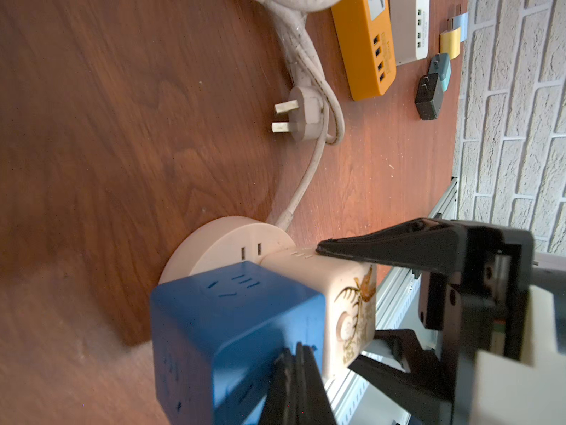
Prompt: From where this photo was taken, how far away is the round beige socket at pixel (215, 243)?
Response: 13.5 centimeters

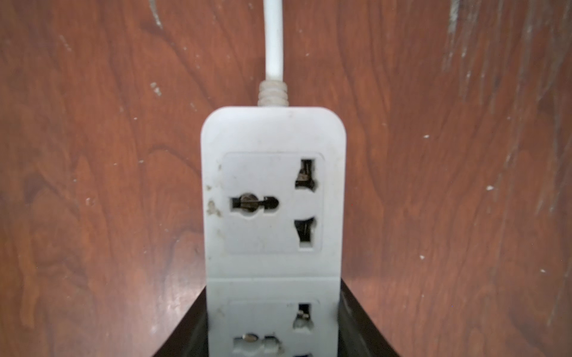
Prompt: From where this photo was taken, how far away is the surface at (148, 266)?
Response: 10.1 centimeters

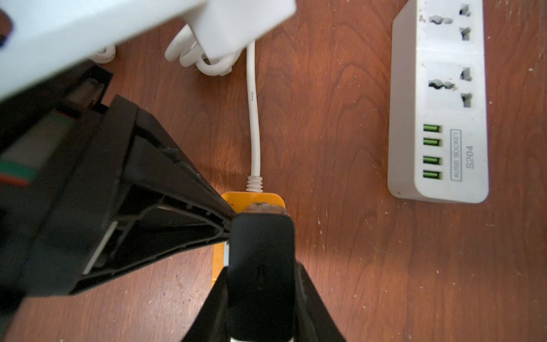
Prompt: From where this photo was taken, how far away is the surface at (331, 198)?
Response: 16.3 centimeters

